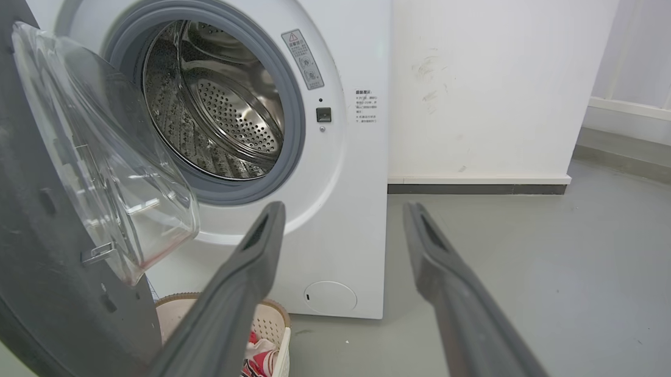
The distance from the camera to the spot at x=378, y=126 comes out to 44.2 cm.
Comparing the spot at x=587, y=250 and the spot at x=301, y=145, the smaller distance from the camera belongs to the spot at x=301, y=145.
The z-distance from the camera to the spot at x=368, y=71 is 40.7 cm.
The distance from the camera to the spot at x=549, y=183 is 107.3 cm.
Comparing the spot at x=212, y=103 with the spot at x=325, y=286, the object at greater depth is the spot at x=212, y=103.
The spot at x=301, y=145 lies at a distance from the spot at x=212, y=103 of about 51.4 cm.
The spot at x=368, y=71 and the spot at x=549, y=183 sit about 100.1 cm from each other.
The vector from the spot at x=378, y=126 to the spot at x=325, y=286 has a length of 35.9 cm.
